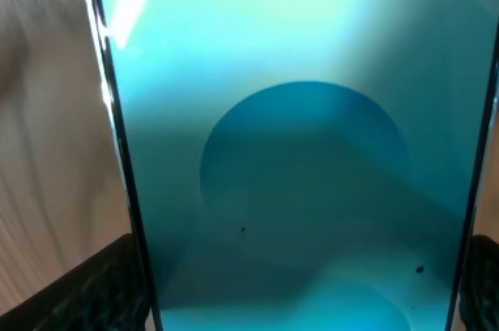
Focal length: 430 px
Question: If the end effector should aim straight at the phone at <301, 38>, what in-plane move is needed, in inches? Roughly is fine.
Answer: right by 0 inches, up by 2 inches

